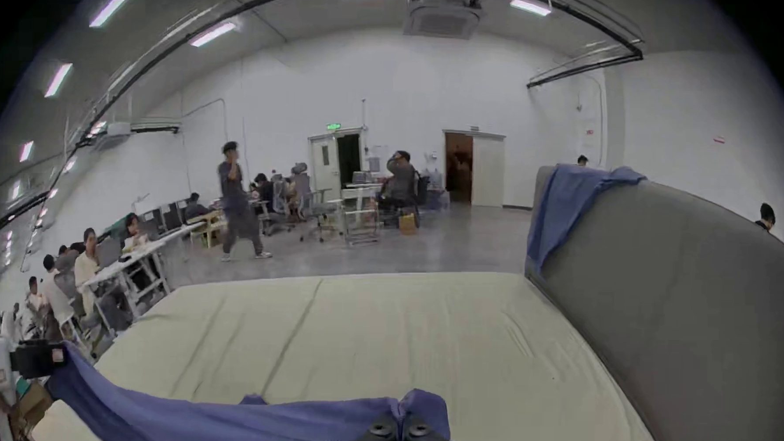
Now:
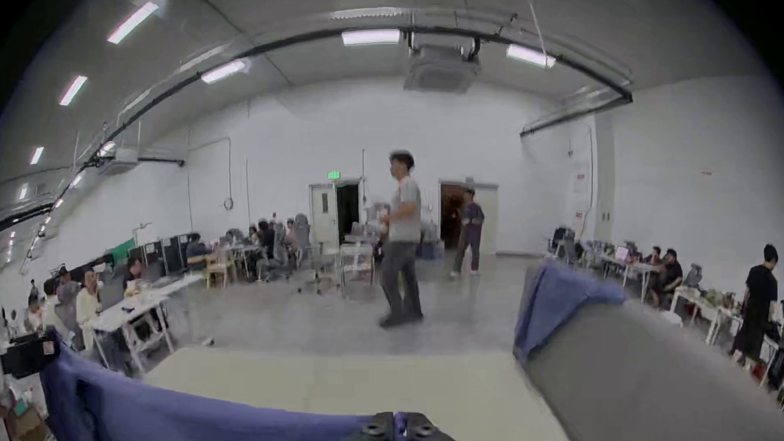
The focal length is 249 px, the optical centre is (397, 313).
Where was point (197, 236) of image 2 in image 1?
[195, 196]
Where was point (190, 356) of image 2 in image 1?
[186, 293]
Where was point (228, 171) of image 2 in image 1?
[225, 132]
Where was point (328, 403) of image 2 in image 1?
[324, 312]
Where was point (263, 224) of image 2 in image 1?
[261, 177]
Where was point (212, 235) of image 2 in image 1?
[211, 196]
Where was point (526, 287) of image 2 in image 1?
[537, 194]
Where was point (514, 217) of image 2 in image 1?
[521, 169]
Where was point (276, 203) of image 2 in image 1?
[275, 160]
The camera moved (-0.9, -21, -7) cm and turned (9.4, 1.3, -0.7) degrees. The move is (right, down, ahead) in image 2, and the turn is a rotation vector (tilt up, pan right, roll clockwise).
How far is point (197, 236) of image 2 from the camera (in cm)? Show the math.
Same point in image 1: (195, 196)
Lens distortion: too large to triangulate
Depth by eye ~ 392.8 cm
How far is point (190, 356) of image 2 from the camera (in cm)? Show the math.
Same point in image 1: (186, 293)
Lens distortion: too large to triangulate
Depth by eye ~ 110.5 cm
